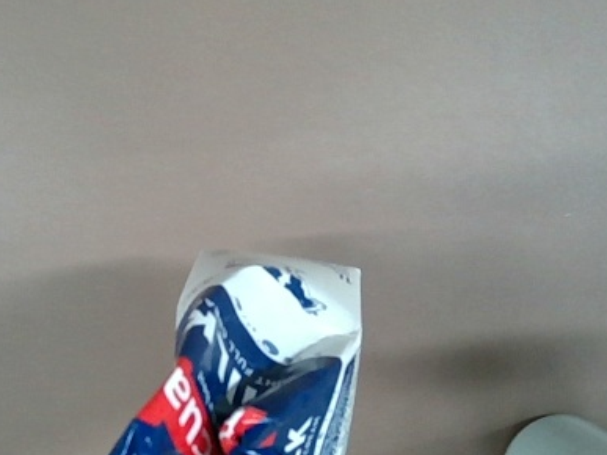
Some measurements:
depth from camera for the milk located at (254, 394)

~14.5 cm

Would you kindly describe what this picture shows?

A crumpled blue, white and red carton is seen against a brownish-grey surface, with part of a pale round object at the lower right corner.

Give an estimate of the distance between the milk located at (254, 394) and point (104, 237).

~24.9 cm

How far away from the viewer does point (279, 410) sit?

~13.2 cm

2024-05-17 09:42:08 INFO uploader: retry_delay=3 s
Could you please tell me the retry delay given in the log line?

The retry delay is 3 s.

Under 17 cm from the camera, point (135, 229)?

No

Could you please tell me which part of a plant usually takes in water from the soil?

The roots usually take in water from the soil.

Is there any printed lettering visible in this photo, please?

Yes, there is.

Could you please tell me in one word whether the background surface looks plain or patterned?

Plain

